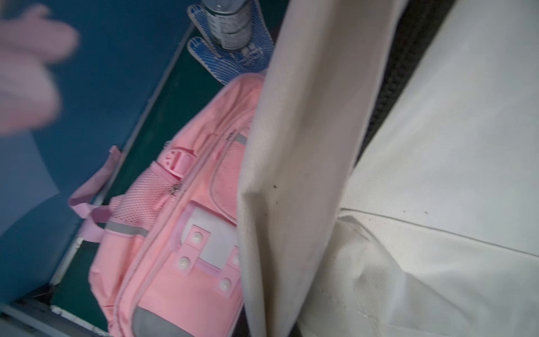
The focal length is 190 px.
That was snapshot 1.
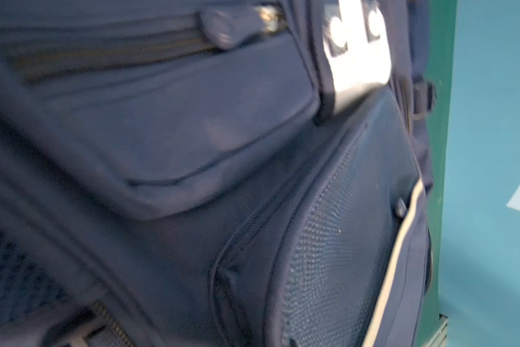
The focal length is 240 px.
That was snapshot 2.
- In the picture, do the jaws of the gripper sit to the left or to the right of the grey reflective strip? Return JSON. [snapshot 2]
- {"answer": "left"}
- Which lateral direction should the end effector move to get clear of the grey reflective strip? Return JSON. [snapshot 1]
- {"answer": "right"}
